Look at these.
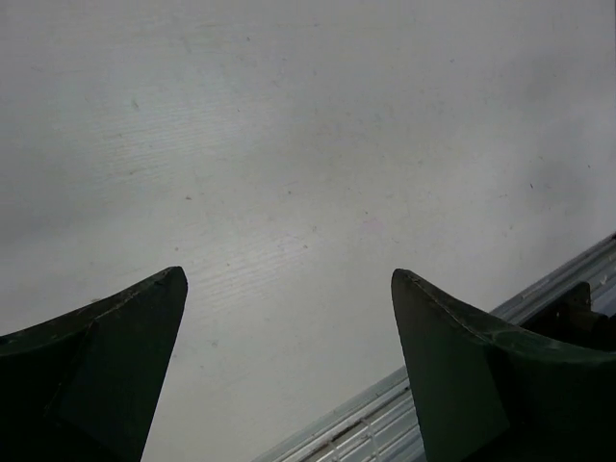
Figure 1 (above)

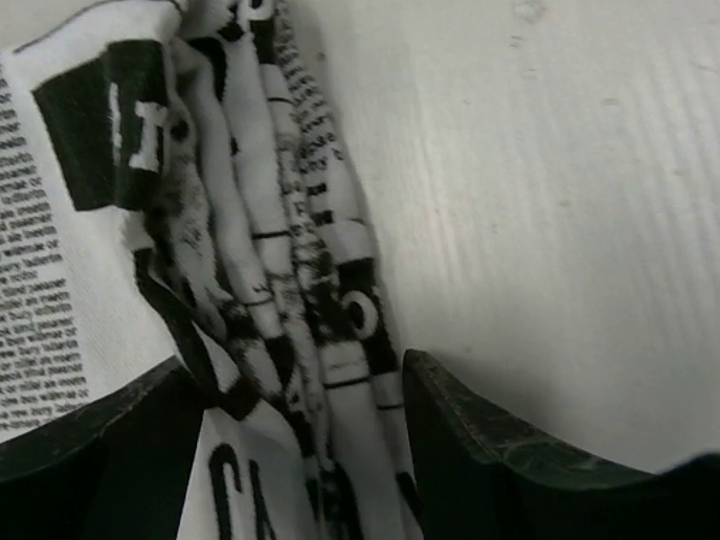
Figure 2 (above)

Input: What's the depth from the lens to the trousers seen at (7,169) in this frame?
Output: 14.0 cm.
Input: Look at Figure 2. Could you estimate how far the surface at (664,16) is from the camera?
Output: 13.4 cm.
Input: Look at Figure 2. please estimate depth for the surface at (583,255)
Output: 14.0 cm.
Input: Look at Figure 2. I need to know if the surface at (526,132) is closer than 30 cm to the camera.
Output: Yes.
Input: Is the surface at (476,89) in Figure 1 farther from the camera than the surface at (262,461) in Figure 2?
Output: Yes.
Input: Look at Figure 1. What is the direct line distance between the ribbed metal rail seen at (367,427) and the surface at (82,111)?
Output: 43.2 cm.
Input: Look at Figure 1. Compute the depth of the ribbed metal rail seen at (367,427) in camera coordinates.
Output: 44.4 cm.
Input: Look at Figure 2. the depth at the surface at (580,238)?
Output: 14.0 cm.
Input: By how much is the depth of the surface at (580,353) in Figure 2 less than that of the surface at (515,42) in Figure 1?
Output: 36.4 cm.
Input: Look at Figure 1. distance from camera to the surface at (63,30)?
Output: 25.6 cm.
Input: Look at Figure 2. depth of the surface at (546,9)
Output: 14.2 cm.
